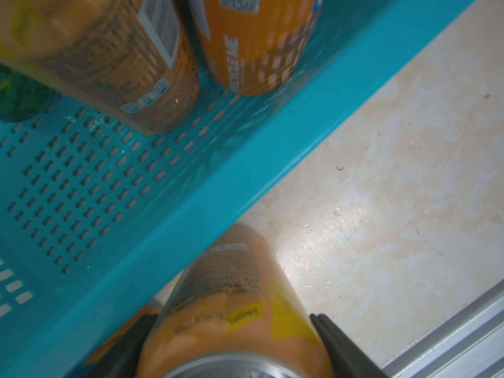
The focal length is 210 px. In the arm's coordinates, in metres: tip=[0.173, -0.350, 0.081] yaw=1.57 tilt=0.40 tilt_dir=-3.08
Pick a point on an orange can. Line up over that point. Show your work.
Orange can: at (228, 271)
Where the gripper would land: (229, 262)
Offset right in the image ≈ 0.001 m
Offset up in the image ≈ 0.026 m (measured in the arm's xy plane; from this camera angle, the point appears below the landing spot)
Image right, in the arm's axes = (cos(yaw), sin(yaw)) = (cos(1.57), sin(1.57)) = (0.001, 1.000)
Image up, in the arm's axes = (-sin(yaw), cos(yaw)) = (-1.000, 0.001)
Move = offset right × image right + offset up × image up = 0.001 × (0.001, 1.000) + 0.026 × (-1.000, 0.001) = (-0.026, 0.001) m
Goal = tip + move = (0.173, -0.350) + (-0.026, 0.001) = (0.147, -0.349) m
Length of the move = √((-0.026)² + 0.001²) = 0.026 m
Already lined up (within 0.02 m)? 0.026 ≥ 0.02, so no
